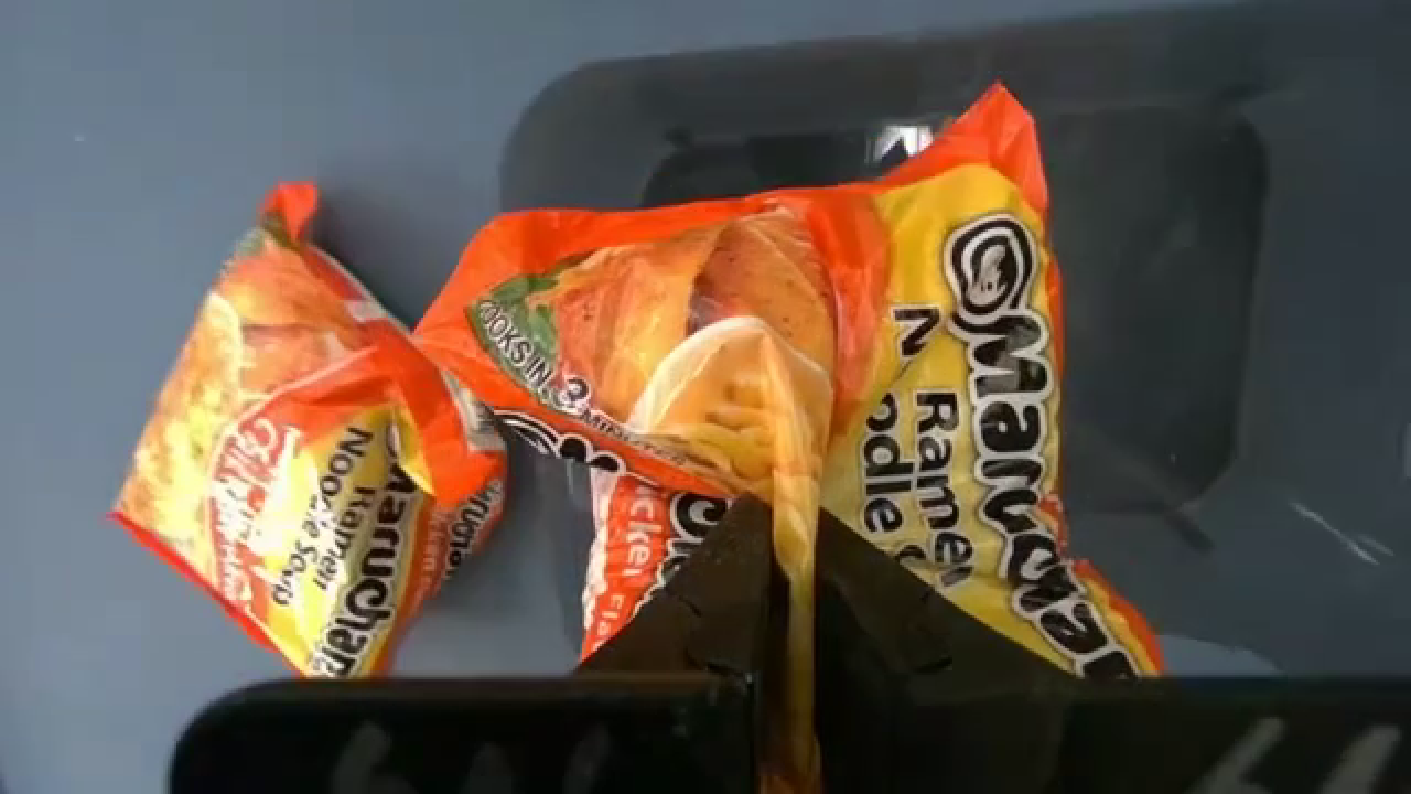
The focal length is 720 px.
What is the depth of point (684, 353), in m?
0.103
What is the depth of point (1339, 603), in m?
0.239
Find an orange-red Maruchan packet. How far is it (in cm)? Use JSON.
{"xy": [311, 495], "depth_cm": 21.3}
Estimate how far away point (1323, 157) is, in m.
0.200
